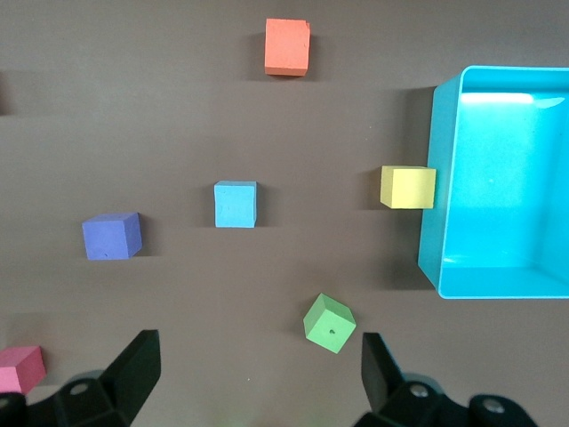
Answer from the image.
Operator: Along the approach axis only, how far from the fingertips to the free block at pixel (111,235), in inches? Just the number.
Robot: 13.8
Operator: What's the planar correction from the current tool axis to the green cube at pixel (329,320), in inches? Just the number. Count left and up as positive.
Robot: -3.2, -6.0
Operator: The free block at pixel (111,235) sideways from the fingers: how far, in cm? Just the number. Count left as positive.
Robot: 24.8
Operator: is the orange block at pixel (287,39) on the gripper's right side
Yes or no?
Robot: Yes.
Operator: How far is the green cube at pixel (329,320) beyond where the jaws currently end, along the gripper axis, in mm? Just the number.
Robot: 370
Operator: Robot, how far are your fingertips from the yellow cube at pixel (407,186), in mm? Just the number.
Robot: 405
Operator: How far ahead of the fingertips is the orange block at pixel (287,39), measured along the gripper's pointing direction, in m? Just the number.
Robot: 0.329
